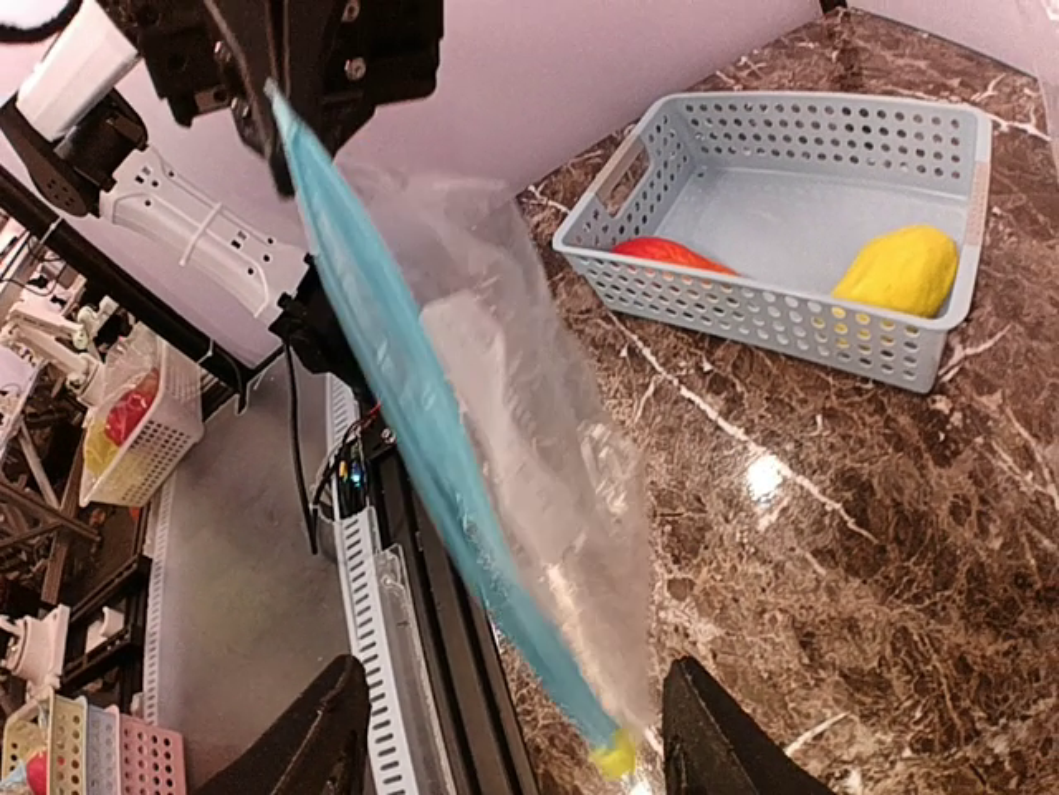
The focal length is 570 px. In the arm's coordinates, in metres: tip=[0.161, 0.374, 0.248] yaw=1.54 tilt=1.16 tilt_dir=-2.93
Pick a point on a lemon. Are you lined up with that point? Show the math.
Lemon: at (902, 272)
Going straight down, the gripper lands at: (727, 724)
Gap right in the image ≈ 0.168 m
Gap up in the image ≈ 0.214 m
Image right, in the arm's axes = (cos(yaw), sin(yaw)) = (cos(1.54), sin(1.54)) = (0.031, 1.000)
Image up, in the arm's axes = (-sin(yaw), cos(yaw)) = (-1.000, 0.031)
Move = gap right × image right + gap up × image up = 0.168 × (0.031, 1.000) + 0.214 × (-1.000, 0.031) = (-0.209, 0.175) m
Target = tip + move = (0.161, 0.374) + (-0.209, 0.175) = (-0.048, 0.549) m
Length of the move = √((-0.209)² + 0.175²) = 0.273 m
Lined up (within 0.02 m)? 0.273 ≥ 0.02, so no
